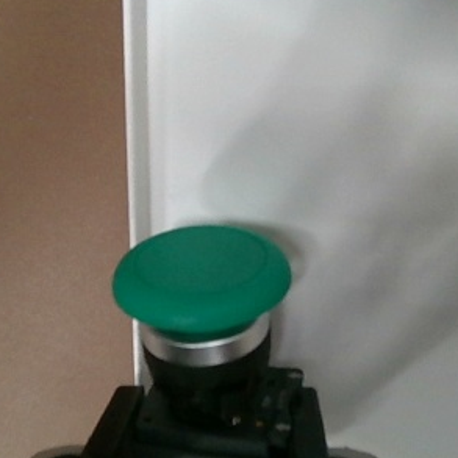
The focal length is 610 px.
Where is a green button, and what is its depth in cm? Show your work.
Position in the image: (197, 283)
Opposite edges: (113, 283), (289, 283)
Apparent size = 289 - 113 = 176 px
True size ~ 3.7 cm
Distance from the camera = focal length * true size / apparent size = 610 * 3.7 / 176 = 12.8 cm
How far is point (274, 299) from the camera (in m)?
0.124
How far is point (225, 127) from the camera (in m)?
0.157
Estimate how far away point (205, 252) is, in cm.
13.4
